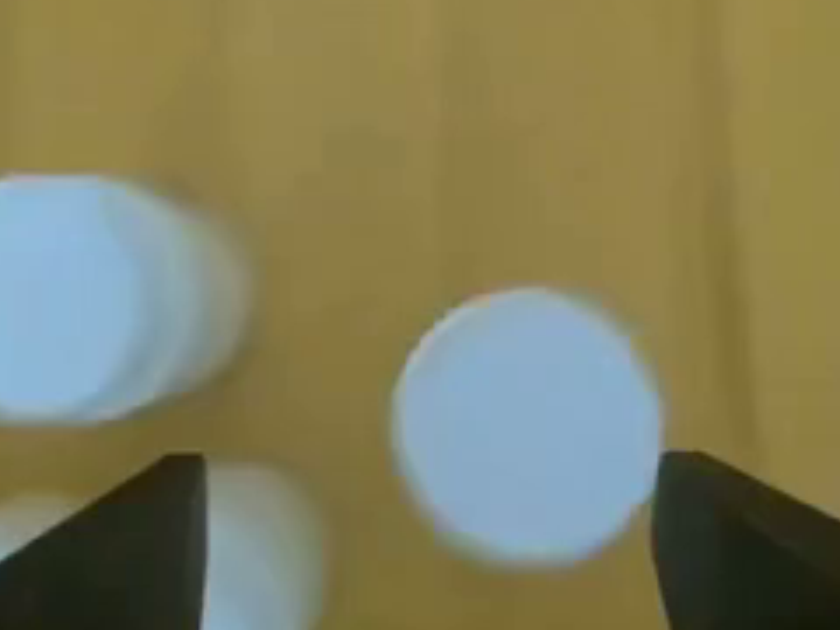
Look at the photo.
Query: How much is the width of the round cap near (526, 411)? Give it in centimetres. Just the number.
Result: 3.6
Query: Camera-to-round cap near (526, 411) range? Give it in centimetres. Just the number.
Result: 15.8
